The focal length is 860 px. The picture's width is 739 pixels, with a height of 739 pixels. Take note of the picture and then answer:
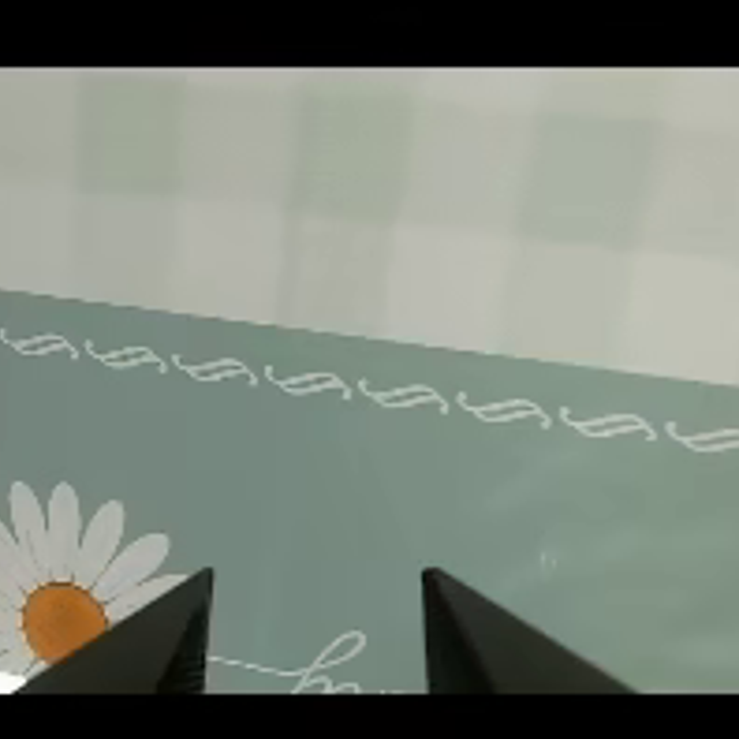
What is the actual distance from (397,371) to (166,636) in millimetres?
185

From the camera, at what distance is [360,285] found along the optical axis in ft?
1.048

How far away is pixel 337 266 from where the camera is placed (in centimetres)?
31.9

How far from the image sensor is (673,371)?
310 mm

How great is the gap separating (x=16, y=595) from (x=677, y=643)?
26.7 centimetres

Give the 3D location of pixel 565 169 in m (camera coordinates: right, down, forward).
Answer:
(0.067, -0.068, 0.304)

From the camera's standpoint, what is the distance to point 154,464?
0.339 metres

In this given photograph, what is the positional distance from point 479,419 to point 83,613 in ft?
0.608

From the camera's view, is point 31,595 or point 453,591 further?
point 31,595

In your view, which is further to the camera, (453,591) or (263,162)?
(263,162)

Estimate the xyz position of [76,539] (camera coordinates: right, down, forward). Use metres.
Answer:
(-0.122, 0.071, 0.347)

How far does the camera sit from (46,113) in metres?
0.324

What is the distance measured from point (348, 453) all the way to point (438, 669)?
0.506 ft

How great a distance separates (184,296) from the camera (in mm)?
328

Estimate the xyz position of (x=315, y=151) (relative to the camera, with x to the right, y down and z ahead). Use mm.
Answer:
(-20, -79, 314)

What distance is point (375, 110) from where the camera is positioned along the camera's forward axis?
1.015 ft

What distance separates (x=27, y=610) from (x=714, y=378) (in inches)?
11.36

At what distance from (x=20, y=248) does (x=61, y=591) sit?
5.65 inches

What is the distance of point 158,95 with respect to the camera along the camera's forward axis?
12.51 inches

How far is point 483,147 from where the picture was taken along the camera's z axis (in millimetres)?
307
